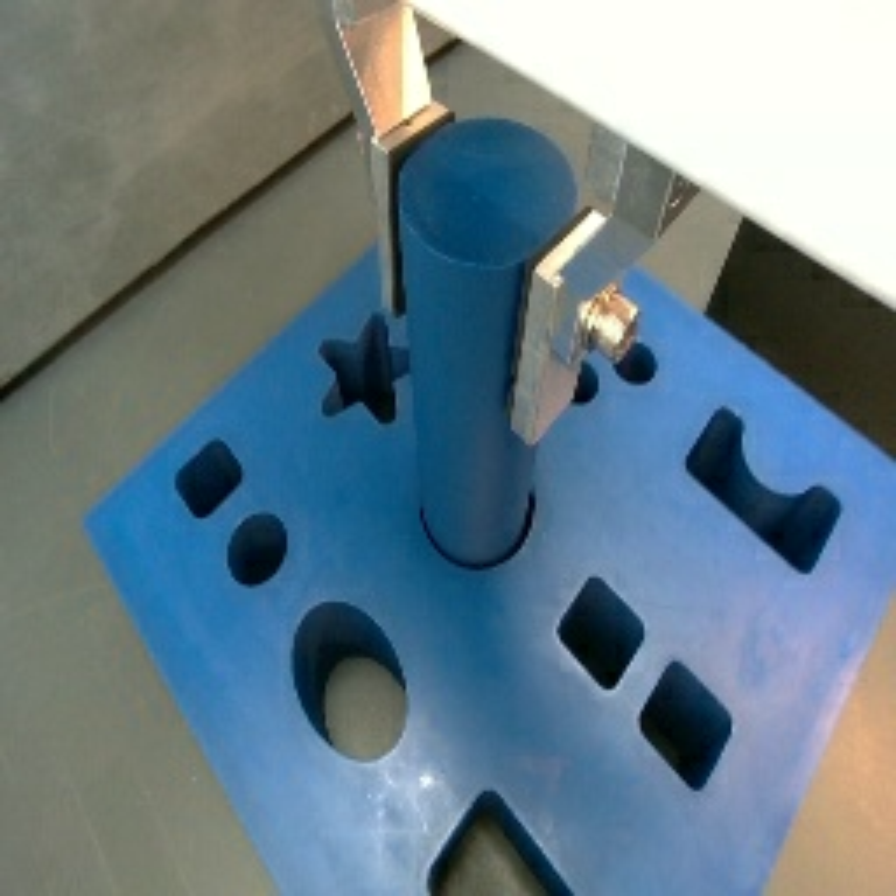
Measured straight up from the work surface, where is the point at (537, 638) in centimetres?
Approximately 4.9 centimeters
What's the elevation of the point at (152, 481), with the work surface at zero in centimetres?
Approximately 5.0 centimeters
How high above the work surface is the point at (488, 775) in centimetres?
Approximately 4.9 centimeters
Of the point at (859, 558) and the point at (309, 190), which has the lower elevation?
The point at (309, 190)
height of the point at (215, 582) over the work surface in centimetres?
Approximately 5.0 centimeters
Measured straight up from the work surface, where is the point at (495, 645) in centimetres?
Approximately 4.9 centimeters
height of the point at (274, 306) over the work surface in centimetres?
Approximately 0.0 centimeters
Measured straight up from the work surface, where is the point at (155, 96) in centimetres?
Approximately 5.2 centimeters
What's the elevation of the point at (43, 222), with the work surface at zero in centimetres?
Approximately 4.0 centimeters
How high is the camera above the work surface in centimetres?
Approximately 22.9 centimeters
